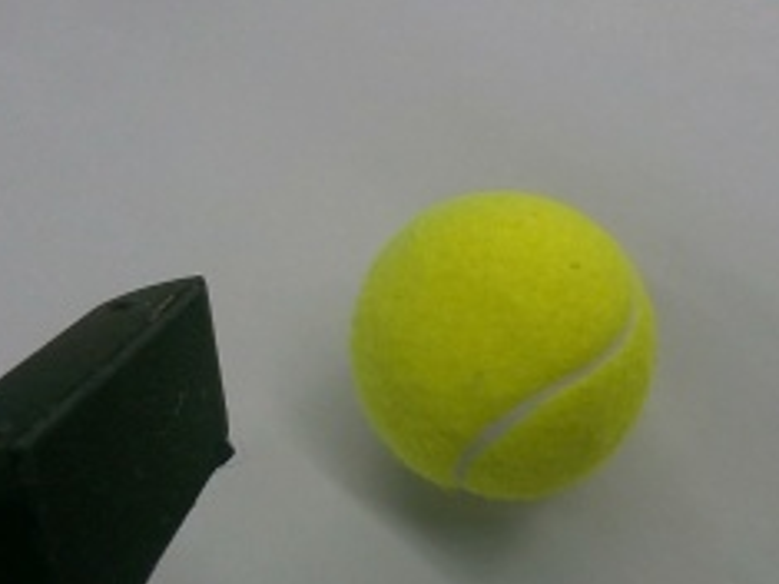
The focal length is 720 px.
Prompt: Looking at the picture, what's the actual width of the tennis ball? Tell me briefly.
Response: I'd estimate 2.4 inches.

